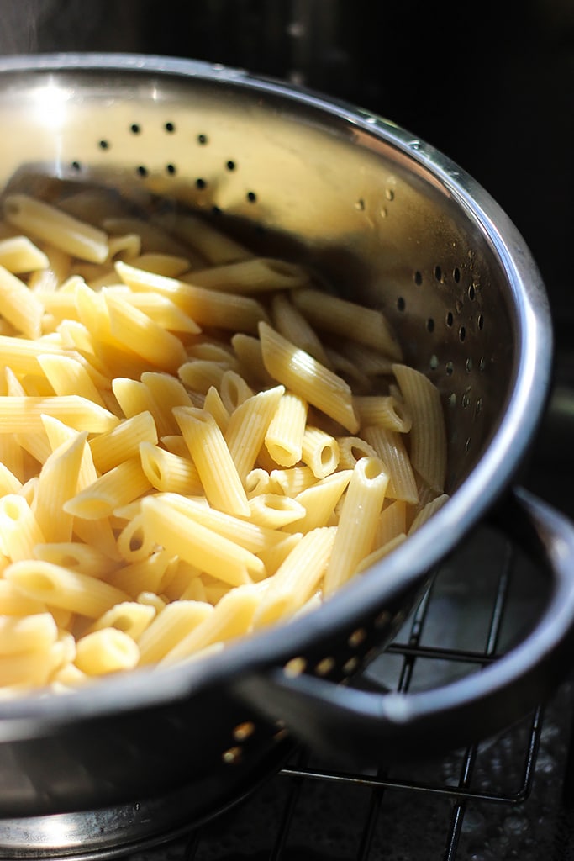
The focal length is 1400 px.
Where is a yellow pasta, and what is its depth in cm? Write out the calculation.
Location: (200, 300)
Endpoints: (115, 267), (265, 319)
Span in the image = sqrt((265 - 115)^2 + (319 - 267)^2) = 159 px
Real span ≈ 5.0 cm
Distance = focal length * real span / span in the image = 1400 * 5.0 / 159 = 44.0 cm
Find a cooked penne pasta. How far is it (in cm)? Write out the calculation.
Location: (356, 521)
Endpoints: (332, 594), (377, 459)
Span in the image = sqrt((377 - 332)^2 + (594 - 459)^2) = 142 px
Real span ≈ 3.8 cm
Distance = focal length * real span / span in the image = 1400 * 3.8 / 142 = 37.5 cm
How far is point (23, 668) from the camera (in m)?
0.345
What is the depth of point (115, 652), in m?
0.344
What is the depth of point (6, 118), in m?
0.450
